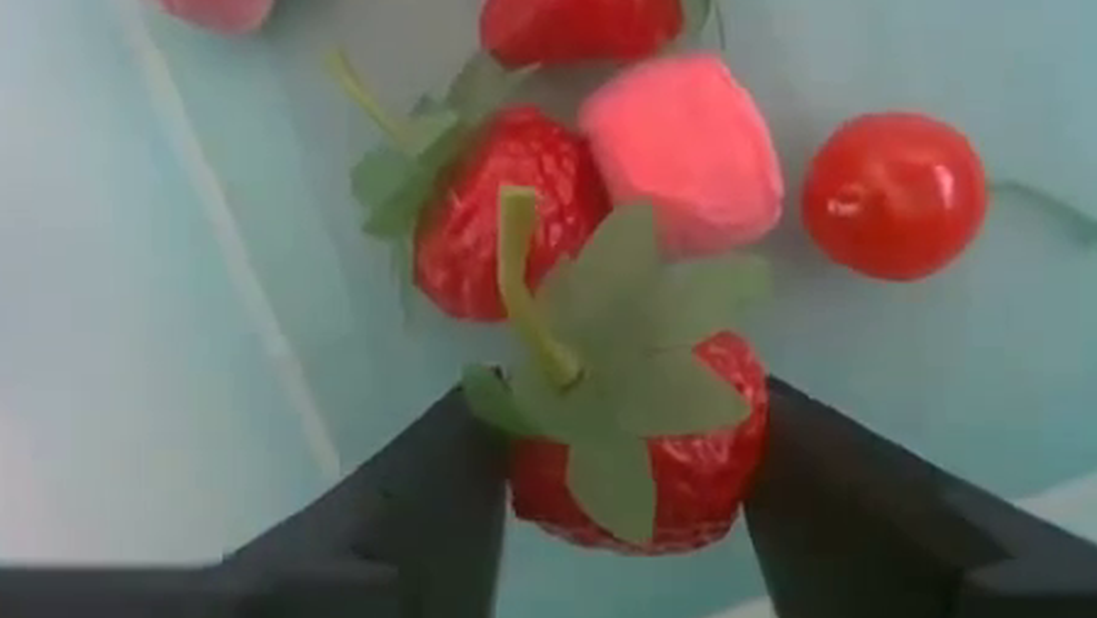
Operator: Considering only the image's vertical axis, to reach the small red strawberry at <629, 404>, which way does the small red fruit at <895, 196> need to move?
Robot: down
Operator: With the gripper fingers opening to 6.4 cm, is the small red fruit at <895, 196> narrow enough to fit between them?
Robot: Yes
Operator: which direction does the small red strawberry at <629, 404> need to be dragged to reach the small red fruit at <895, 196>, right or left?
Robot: right
